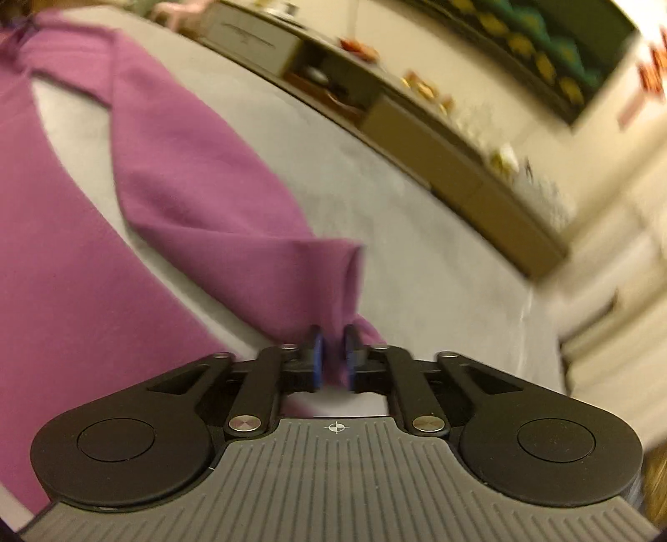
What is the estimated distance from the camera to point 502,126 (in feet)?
4.270

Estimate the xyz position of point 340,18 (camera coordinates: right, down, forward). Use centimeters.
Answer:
(0.3, -136.7, 127.7)

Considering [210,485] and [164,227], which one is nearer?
[210,485]

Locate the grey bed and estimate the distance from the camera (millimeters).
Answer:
(395, 217), 292 millimeters

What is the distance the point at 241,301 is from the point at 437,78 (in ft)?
5.322

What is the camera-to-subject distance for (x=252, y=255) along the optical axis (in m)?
0.135

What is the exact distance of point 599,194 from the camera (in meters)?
1.219

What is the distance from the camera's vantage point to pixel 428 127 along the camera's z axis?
3.771ft

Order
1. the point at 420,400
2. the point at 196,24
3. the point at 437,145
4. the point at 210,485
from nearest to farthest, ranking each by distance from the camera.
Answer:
the point at 210,485 < the point at 420,400 < the point at 437,145 < the point at 196,24

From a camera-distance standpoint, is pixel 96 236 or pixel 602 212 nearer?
pixel 96 236

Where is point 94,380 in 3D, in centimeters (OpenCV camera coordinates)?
(-10.3, 4.6, 9.4)

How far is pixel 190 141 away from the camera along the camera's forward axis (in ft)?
0.636

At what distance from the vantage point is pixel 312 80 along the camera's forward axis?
52.32 inches

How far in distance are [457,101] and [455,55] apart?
0.836 ft

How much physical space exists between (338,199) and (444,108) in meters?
1.432

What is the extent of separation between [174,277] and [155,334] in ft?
0.097

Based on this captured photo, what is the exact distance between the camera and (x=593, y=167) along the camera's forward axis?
3.832 feet

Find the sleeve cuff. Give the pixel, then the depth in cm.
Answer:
(332, 306), 12.8 cm

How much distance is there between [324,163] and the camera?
0.957 feet
